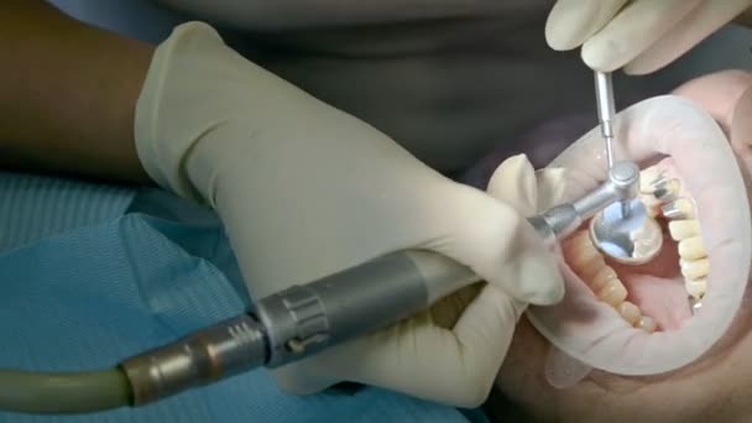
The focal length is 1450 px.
What size is the metal dental instrument seen at <332, 311> along its longest edge? No need to be exact.

Measured along its longest side, the metal dental instrument seen at <332, 311> is about 157 millimetres.

The metal dental instrument seen at <332, 311> width? No need to be exact.

The width of the metal dental instrument seen at <332, 311> is 18 millimetres.

Looking at the picture, what's the actual width of the dental mirror handle seen at <605, 110>? No need to be exact.

The dental mirror handle seen at <605, 110> is roughly 6 millimetres across.

What does the white latex glove seen at <339, 215> measure across? No need to be exact.

Edge to edge, the white latex glove seen at <339, 215> spans 86 millimetres.

Guess how far the metal dental instrument seen at <332, 311> is from the lens. No need to be exact.

From where the picture was taken, the metal dental instrument seen at <332, 311> is about 422 millimetres away.

